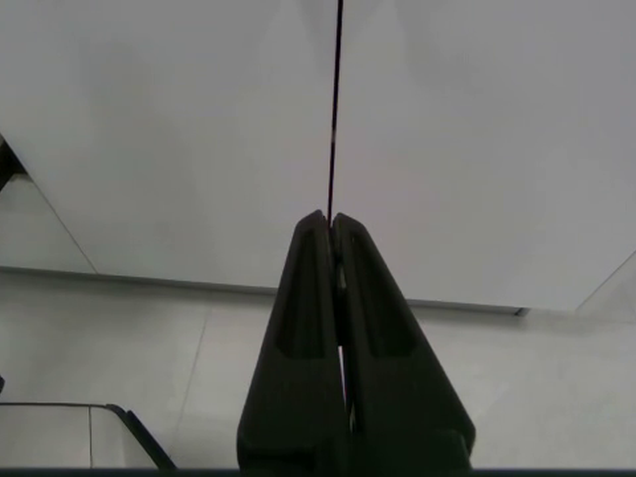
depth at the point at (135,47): 0.368 m.
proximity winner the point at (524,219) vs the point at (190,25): The point at (190,25).
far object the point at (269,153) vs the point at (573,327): The point at (573,327).
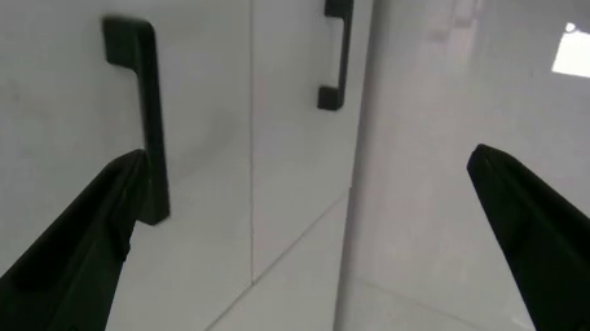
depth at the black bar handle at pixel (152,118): 0.192 m.
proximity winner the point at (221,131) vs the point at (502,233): The point at (502,233).
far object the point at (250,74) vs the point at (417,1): The point at (417,1).
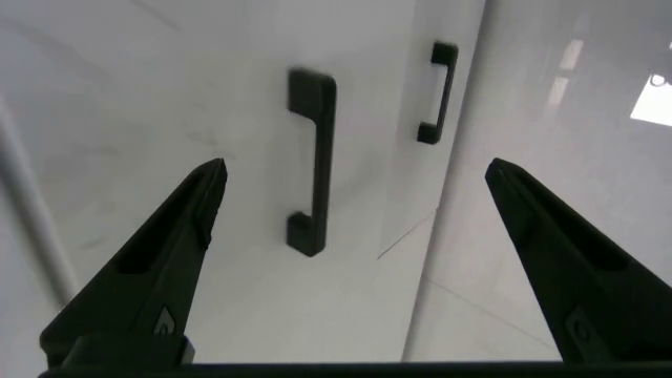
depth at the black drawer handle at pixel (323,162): 0.204 m.
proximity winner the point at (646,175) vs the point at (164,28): The point at (164,28).
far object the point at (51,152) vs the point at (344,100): The point at (344,100).
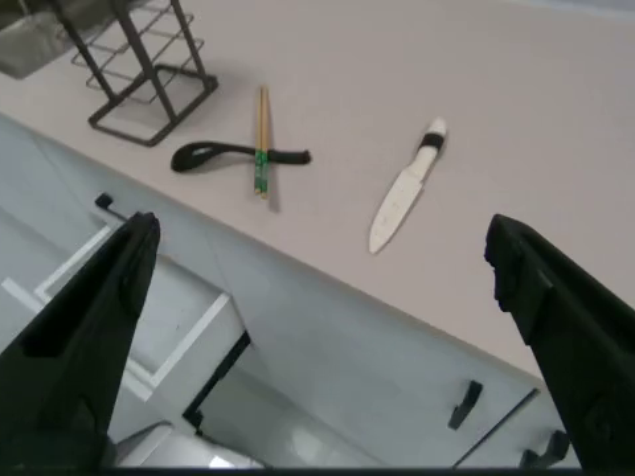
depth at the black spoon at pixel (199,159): 0.465 m.
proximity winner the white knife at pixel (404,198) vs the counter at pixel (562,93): The white knife.
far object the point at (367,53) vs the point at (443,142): The point at (367,53).
